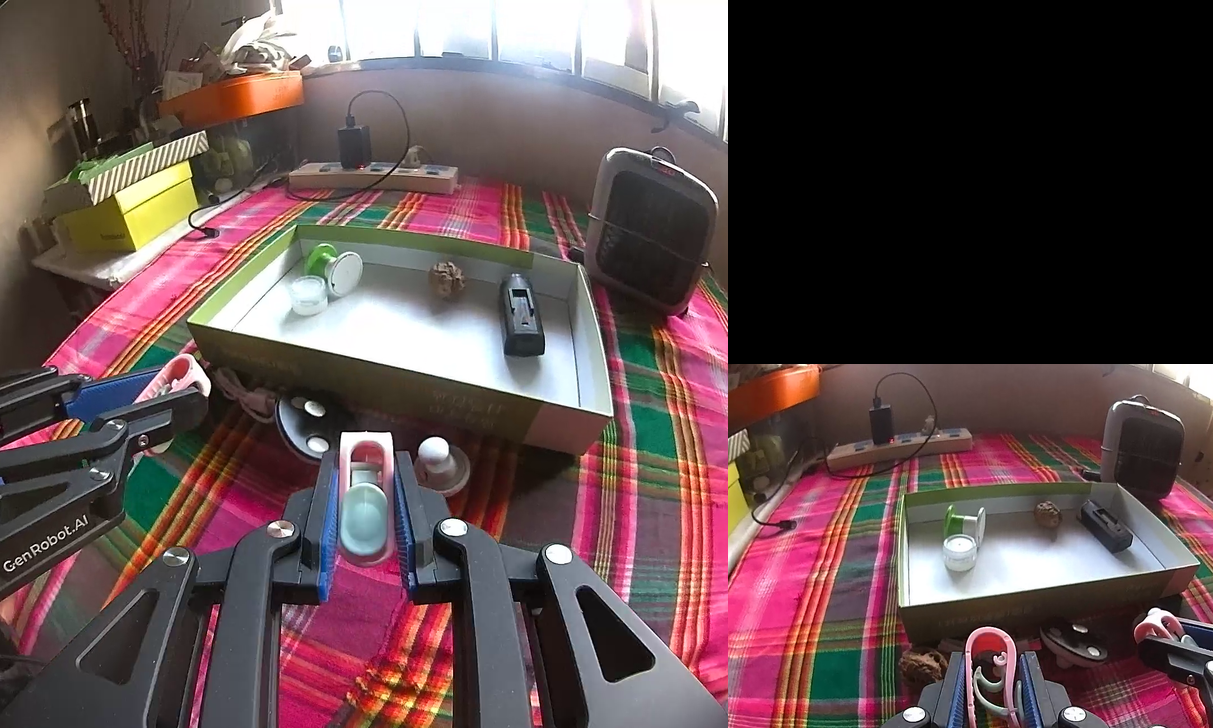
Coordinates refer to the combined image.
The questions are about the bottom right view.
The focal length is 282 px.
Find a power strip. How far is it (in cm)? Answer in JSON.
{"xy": [900, 447], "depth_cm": 40.6}
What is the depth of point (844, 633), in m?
0.180
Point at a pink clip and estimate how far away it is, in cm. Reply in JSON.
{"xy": [990, 643], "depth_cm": 12.2}
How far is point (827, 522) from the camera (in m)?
0.276
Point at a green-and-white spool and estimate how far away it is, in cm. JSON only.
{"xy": [965, 522], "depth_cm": 23.4}
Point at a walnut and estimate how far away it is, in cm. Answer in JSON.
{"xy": [1047, 512], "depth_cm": 25.7}
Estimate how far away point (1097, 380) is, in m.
0.485
